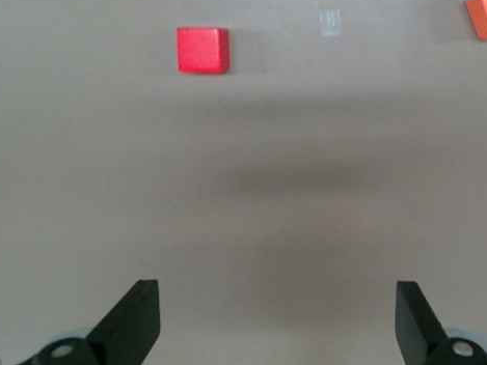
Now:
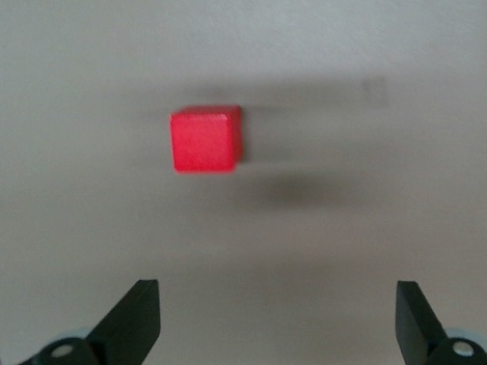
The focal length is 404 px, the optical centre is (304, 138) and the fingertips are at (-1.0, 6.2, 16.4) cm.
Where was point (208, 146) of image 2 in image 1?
[205, 53]
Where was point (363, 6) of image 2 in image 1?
out of view
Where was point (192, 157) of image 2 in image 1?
[192, 61]
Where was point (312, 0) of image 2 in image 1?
out of view
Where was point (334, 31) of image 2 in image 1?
out of view
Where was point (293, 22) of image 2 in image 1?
out of view
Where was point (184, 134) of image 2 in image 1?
[186, 43]
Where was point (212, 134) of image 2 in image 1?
[207, 44]
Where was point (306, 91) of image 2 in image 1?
[278, 18]
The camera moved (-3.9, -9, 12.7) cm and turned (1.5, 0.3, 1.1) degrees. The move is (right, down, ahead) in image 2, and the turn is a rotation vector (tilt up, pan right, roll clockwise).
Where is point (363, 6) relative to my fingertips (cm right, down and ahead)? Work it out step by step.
Match in image 1: out of view, so can't triangulate
Estimated depth ≈ 35.3 cm
Right of the camera = (x − centre x) × depth ÷ focal length = (363 − 304) × 35.3 ÷ 404 = 5.2 cm
Down from the camera = (y − centre y) × depth ÷ focal length = (6 − 138) × 35.3 ÷ 404 = -11.5 cm
Offset = (right, down, depth) − fingertips = (5.2, -11.5, 35.3) − (-1.0, 6.2, 16.4) = (6.2, -17.7, 18.9) cm
If I closed now, would that point be between the fingertips? no
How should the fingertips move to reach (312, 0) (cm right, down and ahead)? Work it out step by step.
Match in image 1: out of view, so can't triangulate
Estimated depth ≈ 35.2 cm
Right of the camera = (x − centre x) × depth ÷ focal length = (312 − 304) × 35.2 ÷ 404 = 0.7 cm
Down from the camera = (y − centre y) × depth ÷ focal length = (0 − 138) × 35.2 ÷ 404 = -12.0 cm
Offset = (right, down, depth) − fingertips = (0.7, -12.0, 35.2) − (-1.0, 6.2, 16.4) = (1.7, -18.2, 18.8) cm
If I closed now, would that point be between the fingertips? no
